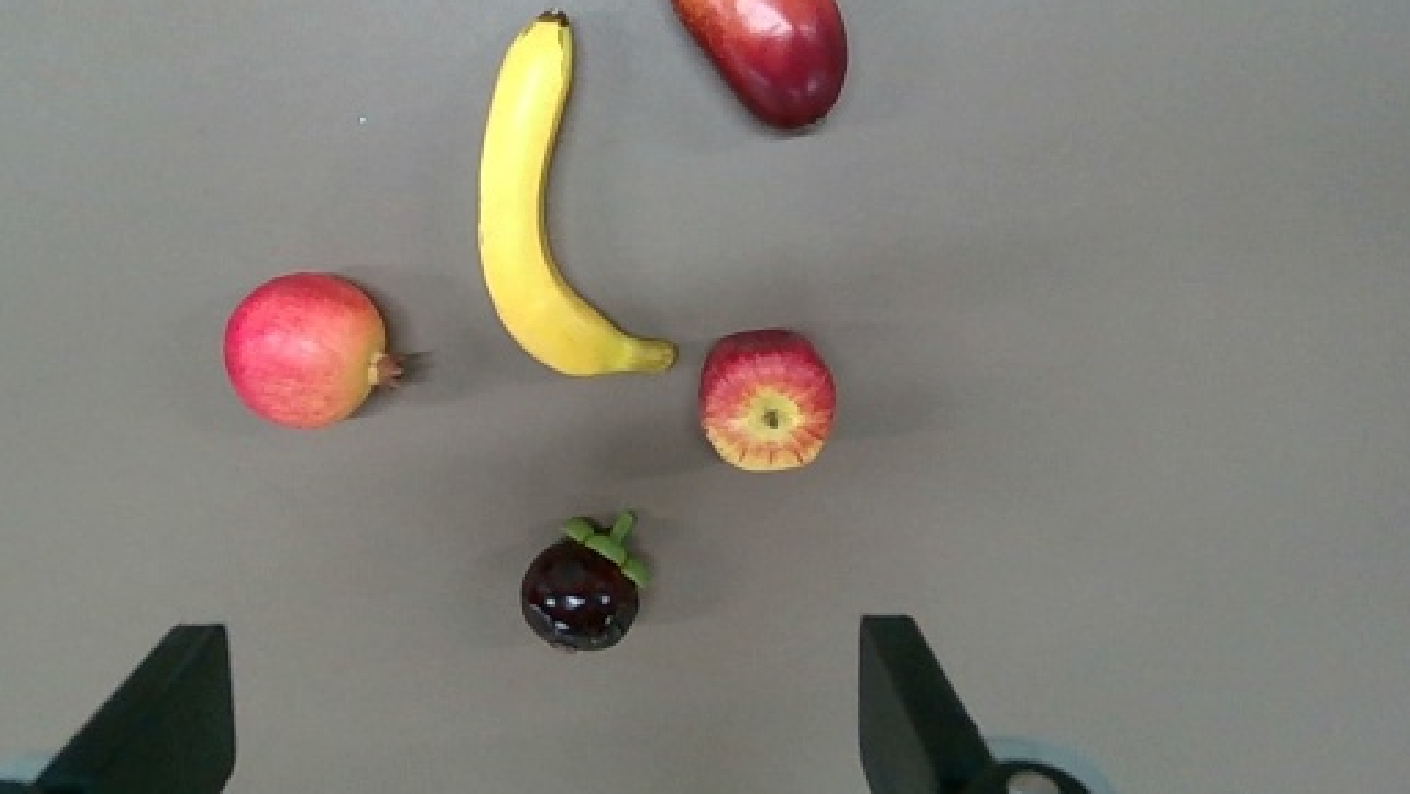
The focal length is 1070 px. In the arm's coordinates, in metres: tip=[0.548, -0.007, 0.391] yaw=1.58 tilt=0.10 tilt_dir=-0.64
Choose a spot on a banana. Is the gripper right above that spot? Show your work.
Banana: pixel (564, 333)
Spot straight below the gripper: (645, 234)
Offset right in the image: about -0.038 m
Offset up in the image: about -0.044 m
Image right, in the arm's axes = (cos(yaw), sin(yaw)) = (cos(1.58), sin(1.58)) = (-0.009, 1.000)
Image up, in the arm's axes = (-sin(yaw), cos(yaw)) = (-1.000, -0.009)
Move = offset right * image right + offset up * image up = -0.038 * (-0.009, 1.000) + (-0.044) * (-1.000, -0.009) = (0.044, -0.038) m
New position = tip + move = (0.548, -0.007) + (0.044, -0.038) = (0.592, -0.045) m
Length of the move = sqrt(0.044^2 + (-0.038)^2) = 0.058 m
Lined up (within 0.02 m)? 0.058 >= 0.02, so no
